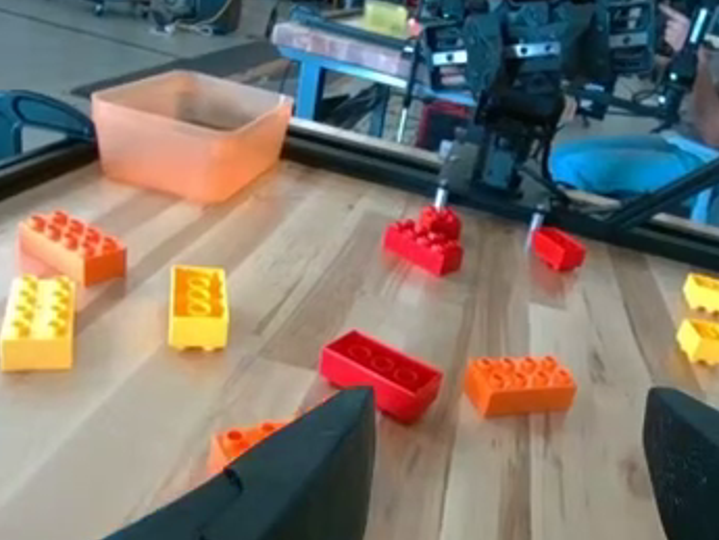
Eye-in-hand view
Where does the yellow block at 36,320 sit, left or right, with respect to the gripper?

left

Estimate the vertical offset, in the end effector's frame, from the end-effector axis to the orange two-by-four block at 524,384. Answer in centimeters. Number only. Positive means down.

13.0

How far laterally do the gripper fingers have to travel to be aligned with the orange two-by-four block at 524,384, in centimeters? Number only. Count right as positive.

2.7

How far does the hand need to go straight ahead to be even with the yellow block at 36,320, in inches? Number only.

9.0

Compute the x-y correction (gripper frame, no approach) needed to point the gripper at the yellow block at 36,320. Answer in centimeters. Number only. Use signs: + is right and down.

(-23.3, 7.2)

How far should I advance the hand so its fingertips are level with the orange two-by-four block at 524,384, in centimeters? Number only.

27.1

